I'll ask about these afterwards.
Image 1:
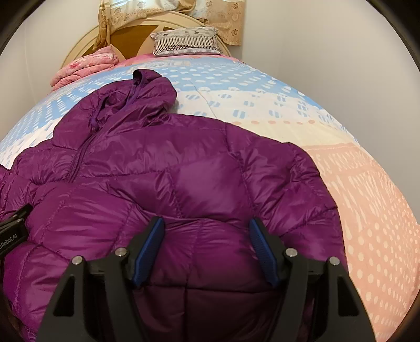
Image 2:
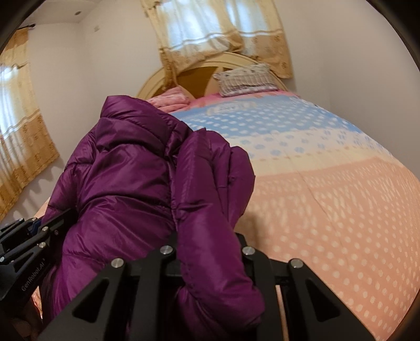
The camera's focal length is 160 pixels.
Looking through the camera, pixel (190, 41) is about 1211 millimeters away.
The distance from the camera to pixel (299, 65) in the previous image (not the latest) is 1049 millimeters.
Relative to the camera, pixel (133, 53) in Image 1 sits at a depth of 1043 millimeters.
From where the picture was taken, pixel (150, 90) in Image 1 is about 244 millimeters away.
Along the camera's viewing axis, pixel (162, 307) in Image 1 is 65 millimeters out.
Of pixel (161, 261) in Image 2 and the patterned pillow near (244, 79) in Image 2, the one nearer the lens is pixel (161, 261) in Image 2.
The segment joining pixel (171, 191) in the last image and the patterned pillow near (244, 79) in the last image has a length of 1536 millimeters.
